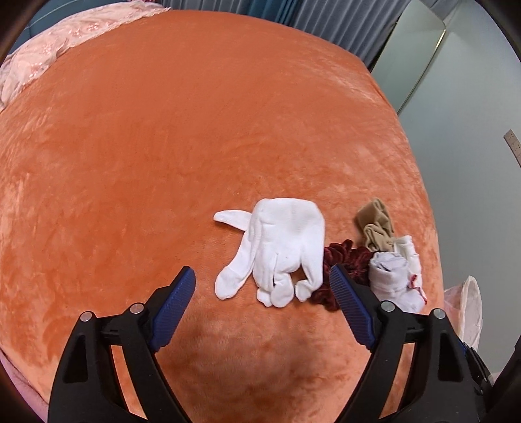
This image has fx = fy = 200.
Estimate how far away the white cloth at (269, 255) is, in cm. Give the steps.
Real span ≈ 9.9 cm
Endpoints: (268, 199), (270, 305)
Span in pixels = √((270 - 268)² + (305 - 199)²) = 106 px
Distance from the camera = focal length × real span / span in pixels = 200 × 9.9 / 106 = 18.7 cm
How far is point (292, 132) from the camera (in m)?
0.296
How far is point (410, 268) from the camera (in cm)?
18.5
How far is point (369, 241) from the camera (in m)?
0.209
